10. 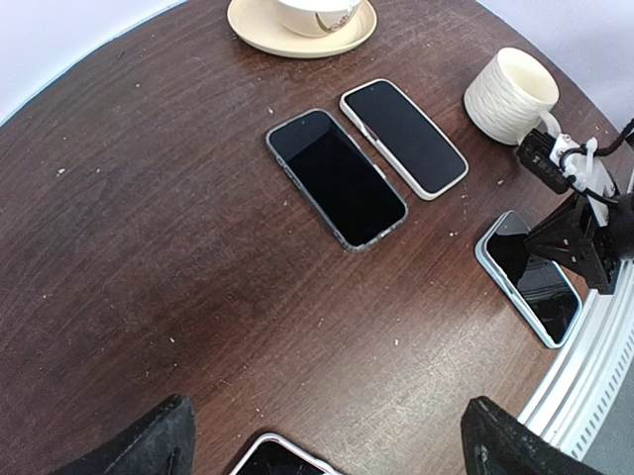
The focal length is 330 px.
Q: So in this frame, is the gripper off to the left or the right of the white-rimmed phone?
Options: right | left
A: left
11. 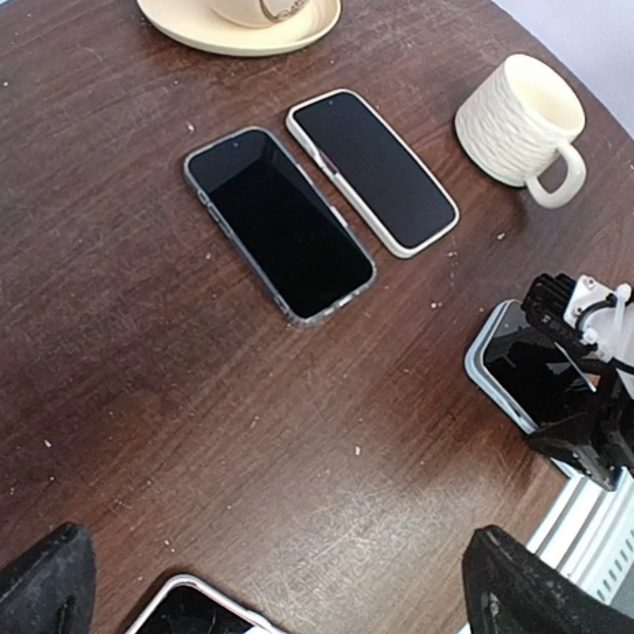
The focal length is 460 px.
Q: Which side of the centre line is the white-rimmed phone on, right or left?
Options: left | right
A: left
